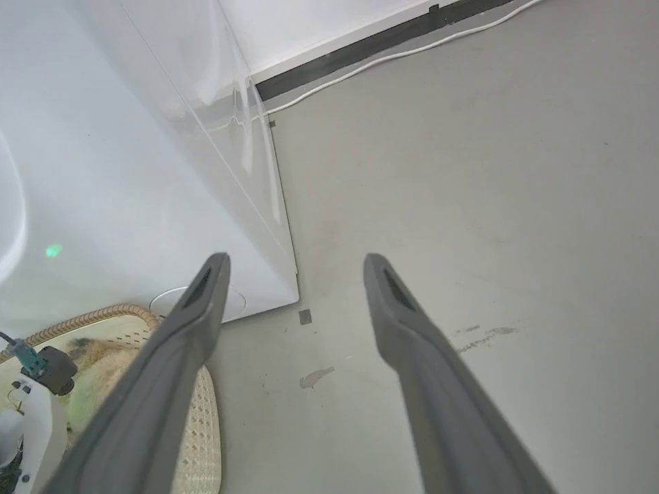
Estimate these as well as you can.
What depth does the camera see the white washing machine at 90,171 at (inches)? 8.3 inches
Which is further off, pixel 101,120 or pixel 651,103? Pixel 651,103
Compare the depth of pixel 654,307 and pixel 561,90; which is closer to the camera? Pixel 654,307
